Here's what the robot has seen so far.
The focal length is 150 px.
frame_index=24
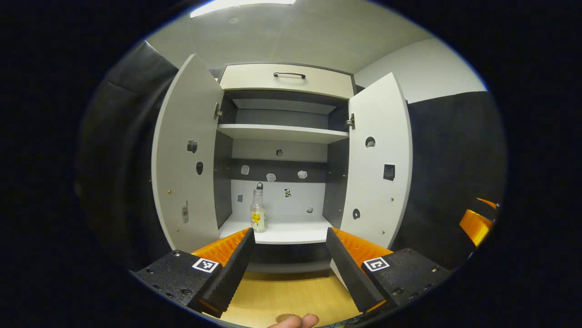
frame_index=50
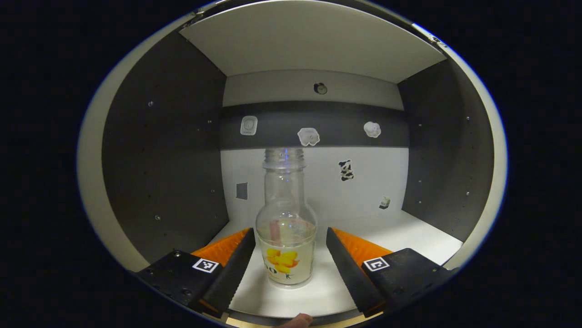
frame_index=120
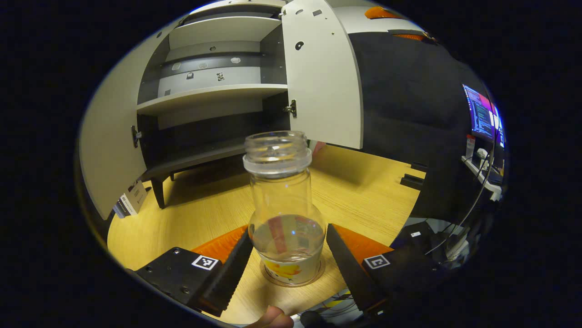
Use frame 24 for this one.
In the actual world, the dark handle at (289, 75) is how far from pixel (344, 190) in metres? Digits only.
0.519
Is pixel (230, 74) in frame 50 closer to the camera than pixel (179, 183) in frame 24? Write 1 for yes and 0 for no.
0
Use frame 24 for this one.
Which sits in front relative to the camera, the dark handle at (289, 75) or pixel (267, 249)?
dark handle at (289, 75)
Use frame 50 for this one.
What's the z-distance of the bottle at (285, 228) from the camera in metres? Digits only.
0.115
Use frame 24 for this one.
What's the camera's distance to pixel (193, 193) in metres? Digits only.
0.301
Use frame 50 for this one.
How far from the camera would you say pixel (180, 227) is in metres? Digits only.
0.150
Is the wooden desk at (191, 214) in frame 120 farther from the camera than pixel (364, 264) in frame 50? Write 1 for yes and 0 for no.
1
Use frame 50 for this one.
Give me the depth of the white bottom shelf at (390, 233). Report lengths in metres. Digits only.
0.227
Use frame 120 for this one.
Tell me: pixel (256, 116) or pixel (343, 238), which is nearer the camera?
pixel (343, 238)
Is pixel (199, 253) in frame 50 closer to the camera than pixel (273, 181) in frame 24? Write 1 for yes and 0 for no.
1
